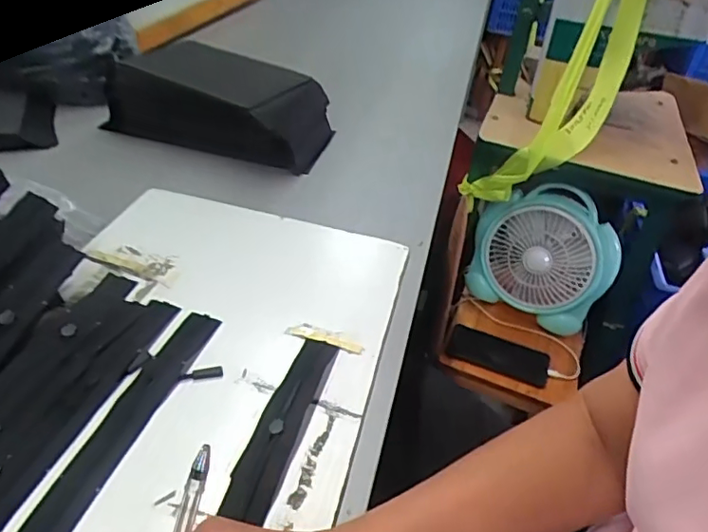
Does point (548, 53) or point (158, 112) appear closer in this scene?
point (158, 112)

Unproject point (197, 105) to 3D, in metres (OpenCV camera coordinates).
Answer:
(-0.192, -0.197, 0.709)

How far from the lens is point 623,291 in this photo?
3.259 feet

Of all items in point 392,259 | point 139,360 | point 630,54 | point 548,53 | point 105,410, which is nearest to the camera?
point 105,410

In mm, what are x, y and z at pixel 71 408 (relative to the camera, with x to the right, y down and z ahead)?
(-204, 102, 417)

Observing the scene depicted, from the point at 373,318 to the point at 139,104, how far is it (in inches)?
16.13

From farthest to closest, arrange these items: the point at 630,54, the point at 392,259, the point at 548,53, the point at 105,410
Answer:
the point at 548,53 → the point at 630,54 → the point at 392,259 → the point at 105,410

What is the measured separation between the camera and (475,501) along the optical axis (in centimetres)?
35.3

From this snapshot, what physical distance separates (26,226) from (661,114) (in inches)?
43.68

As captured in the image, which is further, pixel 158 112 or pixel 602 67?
pixel 602 67

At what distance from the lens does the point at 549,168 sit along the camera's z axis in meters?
0.89

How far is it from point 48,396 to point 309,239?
12.17 inches

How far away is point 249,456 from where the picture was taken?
406mm

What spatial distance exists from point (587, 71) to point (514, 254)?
316 millimetres

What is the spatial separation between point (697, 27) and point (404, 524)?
84.1 centimetres

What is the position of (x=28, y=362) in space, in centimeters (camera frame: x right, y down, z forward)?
(-24.7, 7.3, 43.7)

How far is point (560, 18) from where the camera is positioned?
0.95m

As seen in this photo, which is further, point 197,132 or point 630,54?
point 630,54

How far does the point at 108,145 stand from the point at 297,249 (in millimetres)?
340

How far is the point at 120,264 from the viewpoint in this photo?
1.837 ft

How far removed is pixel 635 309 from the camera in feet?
3.36

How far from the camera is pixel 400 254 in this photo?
65.0cm

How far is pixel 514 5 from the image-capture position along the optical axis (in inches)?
100.94
